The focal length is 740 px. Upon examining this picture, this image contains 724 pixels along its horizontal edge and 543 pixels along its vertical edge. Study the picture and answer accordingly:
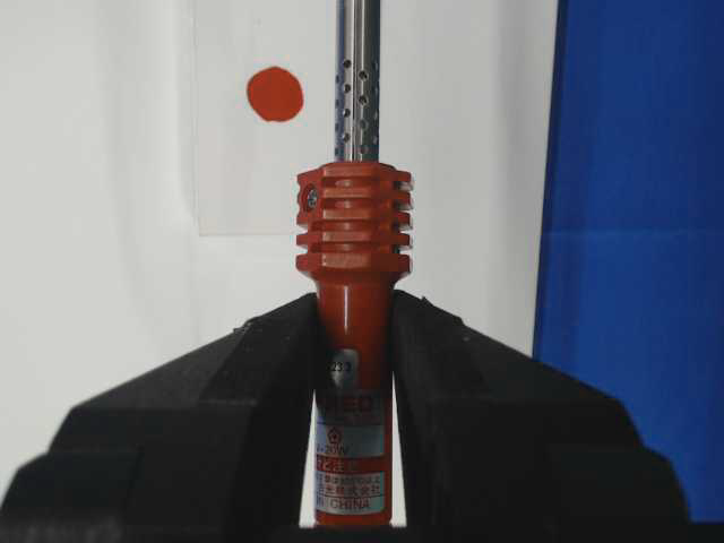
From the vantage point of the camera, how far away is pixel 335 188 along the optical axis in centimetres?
14.6

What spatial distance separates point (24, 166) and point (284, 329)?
0.188 m

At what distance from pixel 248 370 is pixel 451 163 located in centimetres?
21.9

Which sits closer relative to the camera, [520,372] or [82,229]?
[520,372]

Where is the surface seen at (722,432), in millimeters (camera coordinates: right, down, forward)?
(176, 73, 354)

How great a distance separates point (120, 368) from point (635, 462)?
249 mm

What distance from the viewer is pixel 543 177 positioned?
31.0cm

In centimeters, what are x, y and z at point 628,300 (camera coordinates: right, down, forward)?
(12.3, 0.8, 33.2)

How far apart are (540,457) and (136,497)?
40 mm

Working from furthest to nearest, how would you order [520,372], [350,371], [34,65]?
[34,65]
[350,371]
[520,372]

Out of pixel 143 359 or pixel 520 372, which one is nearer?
pixel 520 372

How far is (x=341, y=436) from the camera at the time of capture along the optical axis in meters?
0.147

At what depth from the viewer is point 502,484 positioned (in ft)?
0.238

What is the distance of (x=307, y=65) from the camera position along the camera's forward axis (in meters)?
0.270

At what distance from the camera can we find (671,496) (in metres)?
0.071

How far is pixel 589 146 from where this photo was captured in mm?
311

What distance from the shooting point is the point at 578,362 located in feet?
1.097

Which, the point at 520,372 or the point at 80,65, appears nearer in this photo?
the point at 520,372

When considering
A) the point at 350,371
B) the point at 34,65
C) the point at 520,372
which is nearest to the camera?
the point at 520,372

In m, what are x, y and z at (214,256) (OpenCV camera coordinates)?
(-0.056, -0.010, 0.289)

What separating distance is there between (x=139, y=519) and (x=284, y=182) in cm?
22.0

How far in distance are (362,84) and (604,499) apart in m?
0.105

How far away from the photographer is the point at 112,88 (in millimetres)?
267
